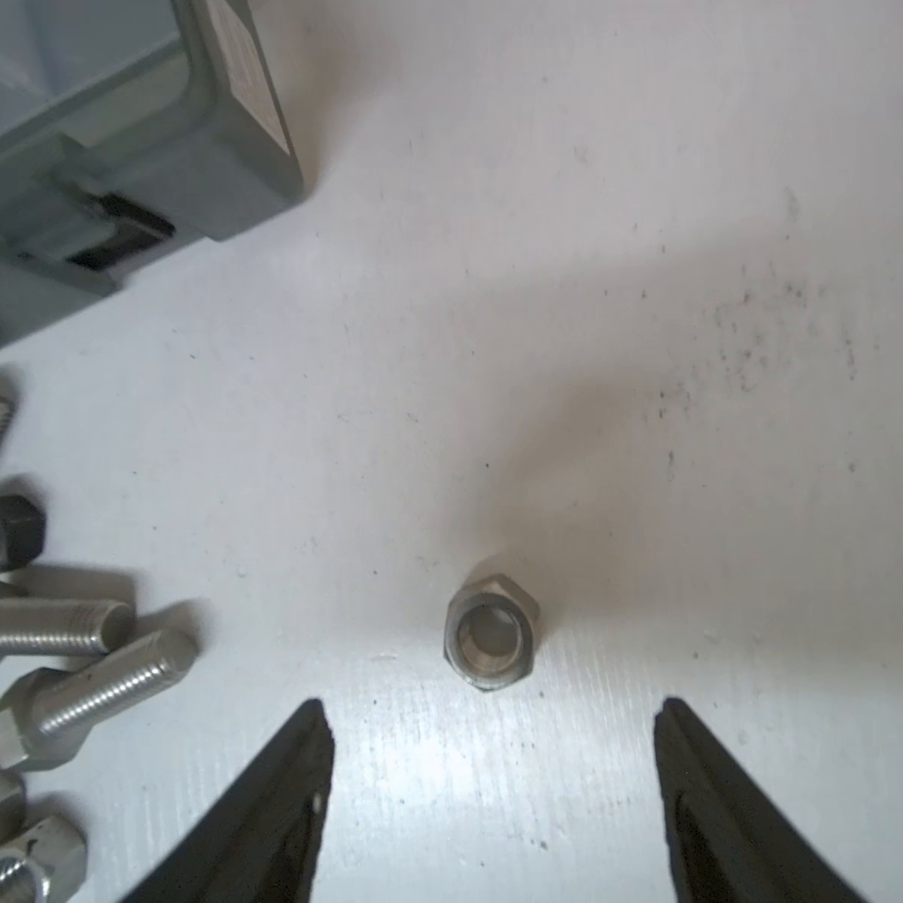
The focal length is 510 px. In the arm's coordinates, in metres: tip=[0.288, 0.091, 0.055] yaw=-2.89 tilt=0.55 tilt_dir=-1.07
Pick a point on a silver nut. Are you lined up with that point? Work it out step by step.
Silver nut: at (493, 612)
Spot straight below the gripper: (502, 676)
Error right in the picture ≈ -0.003 m
Error up in the picture ≈ 0.013 m
Picture right, in the arm's axes = (cos(yaw), sin(yaw)) = (cos(-2.89), sin(-2.89)) = (-0.969, -0.249)
Picture up, in the arm's axes = (-sin(yaw), cos(yaw)) = (0.249, -0.969)
Move = error right × picture right + error up × picture up = -0.003 × (-0.969, -0.249) + 0.013 × (0.249, -0.969) = (0.006, -0.012) m
Goal = tip + move = (0.288, 0.091) + (0.006, -0.012) = (0.294, 0.079) m
Length of the move = √(0.006² + (-0.012)²) = 0.013 m
Lined up (within 0.02 m)? 0.013 < 0.02, so yes
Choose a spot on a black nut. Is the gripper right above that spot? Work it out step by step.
Black nut: at (1, 528)
Spot straight below the gripper: (502, 676)
Error right in the picture ≈ -0.154 m
Error up in the picture ≈ 0.030 m
Picture right, in the arm's axes = (cos(yaw), sin(yaw)) = (cos(-2.89), sin(-2.89)) = (-0.969, -0.249)
Picture up, in the arm's axes = (-sin(yaw), cos(yaw)) = (0.249, -0.969)
Move = error right × picture right + error up × picture up = -0.154 × (-0.969, -0.249) + 0.030 × (0.249, -0.969) = (0.157, 0.009) m
Goal = tip + move = (0.288, 0.091) + (0.157, 0.009) = (0.445, 0.100) m
Length of the move = √(0.157² + 0.009²) = 0.157 m
Lined up (within 0.02 m)? 0.157 ≥ 0.02, so no
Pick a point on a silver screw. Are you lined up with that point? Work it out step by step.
Silver screw: at (47, 712)
Spot straight below the gripper: (502, 676)
Error right in the picture ≈ -0.128 m
Error up in the picture ≈ -0.017 m
Picture right, in the arm's axes = (cos(yaw), sin(yaw)) = (cos(-2.89), sin(-2.89)) = (-0.969, -0.249)
Picture up, in the arm's axes = (-sin(yaw), cos(yaw)) = (0.249, -0.969)
Move = error right × picture right + error up × picture up = -0.128 × (-0.969, -0.249) + (-0.017) × (0.249, -0.969) = (0.120, 0.048) m
Goal = tip + move = (0.288, 0.091) + (0.120, 0.048) = (0.408, 0.139) m
Length of the move = √(0.120² + 0.048²) = 0.129 m
Lined up (within 0.02 m)? 0.129 ≥ 0.02, so no
